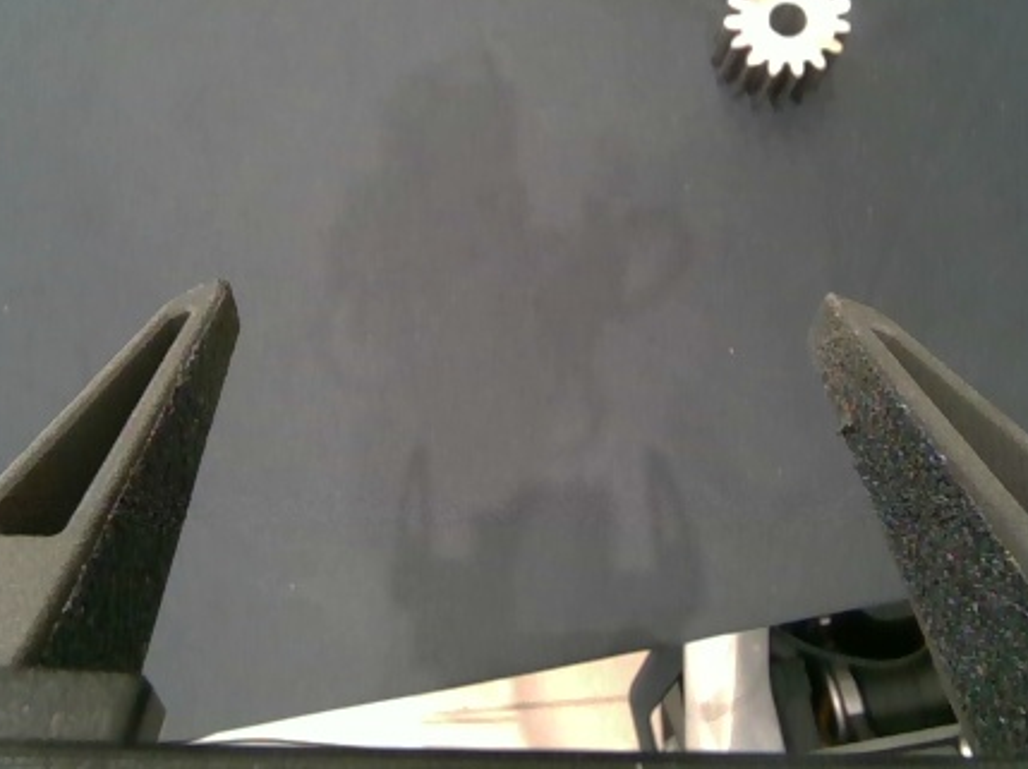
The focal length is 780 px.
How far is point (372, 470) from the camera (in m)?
0.344
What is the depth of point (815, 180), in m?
0.343
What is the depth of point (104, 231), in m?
0.370
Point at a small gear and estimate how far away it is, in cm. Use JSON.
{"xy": [787, 25], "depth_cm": 33.3}
